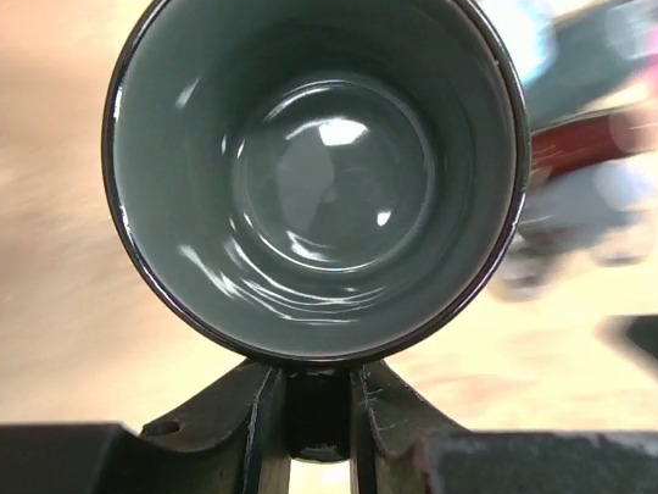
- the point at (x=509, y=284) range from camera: 41.9 cm.
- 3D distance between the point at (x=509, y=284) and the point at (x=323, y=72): 34.1 cm.
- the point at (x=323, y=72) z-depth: 13.3 cm.
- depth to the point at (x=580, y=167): 42.8 cm.
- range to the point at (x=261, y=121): 13.8 cm.
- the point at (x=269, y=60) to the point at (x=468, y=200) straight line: 6.3 cm.
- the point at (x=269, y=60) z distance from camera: 12.6 cm.
